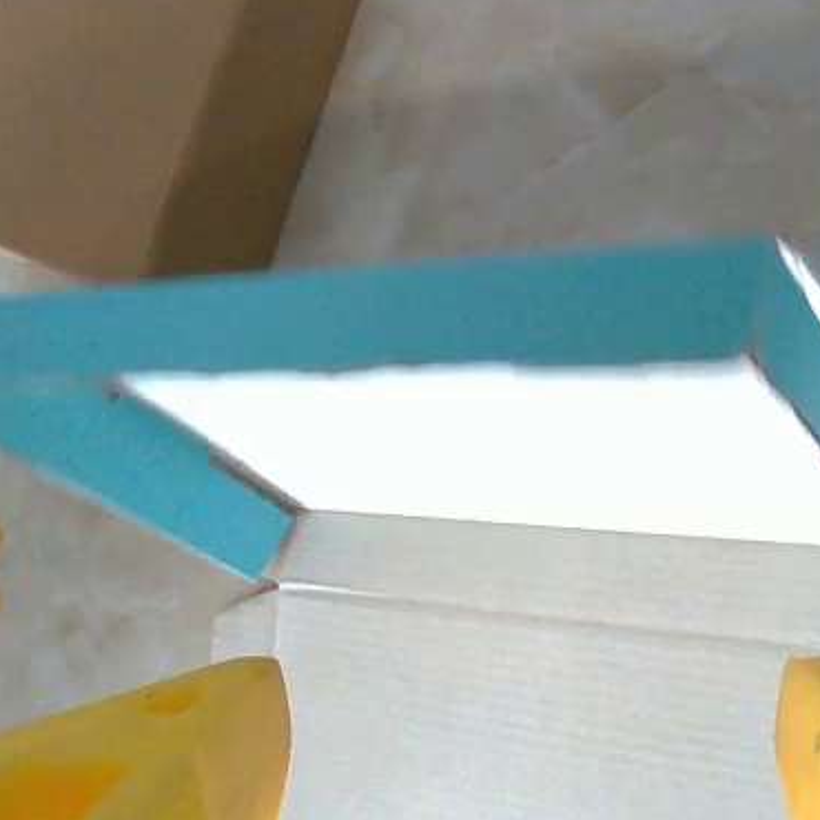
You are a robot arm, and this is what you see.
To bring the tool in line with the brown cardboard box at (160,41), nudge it left.
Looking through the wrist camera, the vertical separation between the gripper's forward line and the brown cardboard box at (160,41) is four centimetres up.
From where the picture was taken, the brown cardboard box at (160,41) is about thirty-one centimetres away.
